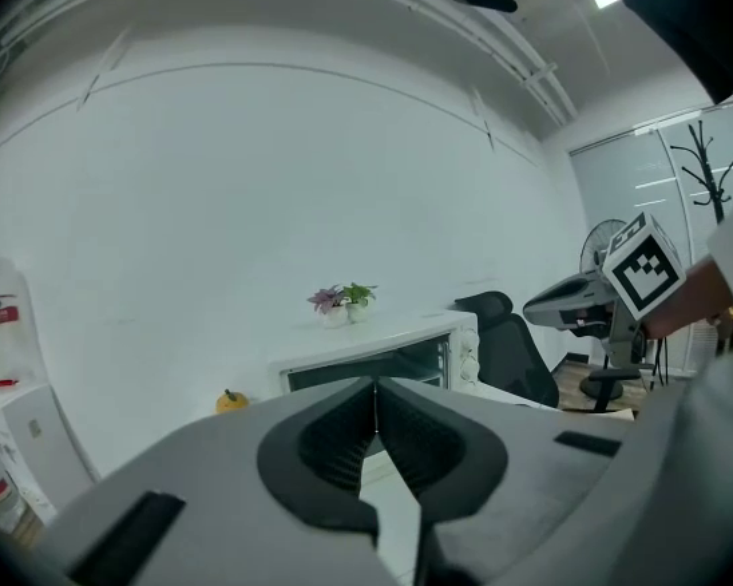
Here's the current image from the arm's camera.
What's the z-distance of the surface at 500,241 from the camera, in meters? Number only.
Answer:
1.093
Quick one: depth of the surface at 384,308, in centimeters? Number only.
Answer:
79.1
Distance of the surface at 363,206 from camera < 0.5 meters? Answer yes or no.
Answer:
no
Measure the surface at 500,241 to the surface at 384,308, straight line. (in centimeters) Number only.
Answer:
90.7
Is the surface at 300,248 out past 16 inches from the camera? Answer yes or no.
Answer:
yes
